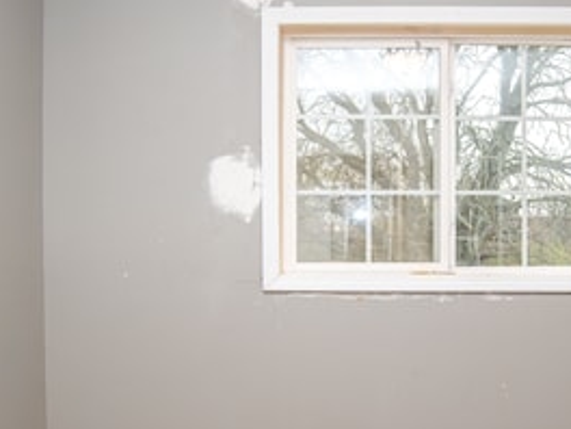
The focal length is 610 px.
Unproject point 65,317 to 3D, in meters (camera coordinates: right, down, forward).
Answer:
(-0.74, 0.37, 2.29)

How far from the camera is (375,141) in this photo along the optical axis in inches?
88.5

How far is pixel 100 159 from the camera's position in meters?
2.29

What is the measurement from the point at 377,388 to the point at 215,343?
0.60 m

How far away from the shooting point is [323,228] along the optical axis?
2276 mm

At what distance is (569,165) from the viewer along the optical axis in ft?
6.97

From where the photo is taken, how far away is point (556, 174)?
2128mm

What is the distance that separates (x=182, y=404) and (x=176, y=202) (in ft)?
2.34

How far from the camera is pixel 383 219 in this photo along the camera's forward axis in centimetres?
224

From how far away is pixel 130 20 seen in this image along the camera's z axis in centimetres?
229

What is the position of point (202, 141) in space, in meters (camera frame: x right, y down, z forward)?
(-0.27, -0.25, 2.23)

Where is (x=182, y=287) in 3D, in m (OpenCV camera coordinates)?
(-0.34, 0.26, 2.23)

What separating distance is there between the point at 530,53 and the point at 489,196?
0.56m

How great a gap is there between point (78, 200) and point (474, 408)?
5.18 ft

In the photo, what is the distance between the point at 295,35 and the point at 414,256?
92cm

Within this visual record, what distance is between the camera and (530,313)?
2.02 metres

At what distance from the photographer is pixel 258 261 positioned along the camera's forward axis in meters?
2.19

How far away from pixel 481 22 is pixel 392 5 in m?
0.32
